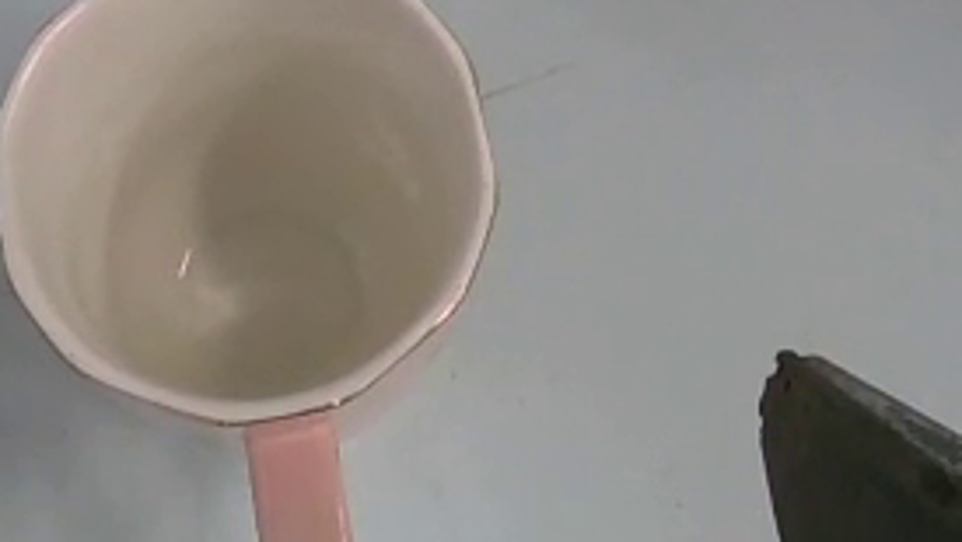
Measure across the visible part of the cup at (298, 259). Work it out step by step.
Real span ≈ 7.2 cm
Endpoints: (123, 391), (482, 123)
Span in pixels = √((482 - 123)² + (391 - 123)²) = 448 px
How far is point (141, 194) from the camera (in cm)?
28.9
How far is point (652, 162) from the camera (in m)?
0.345
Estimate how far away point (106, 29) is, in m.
0.236
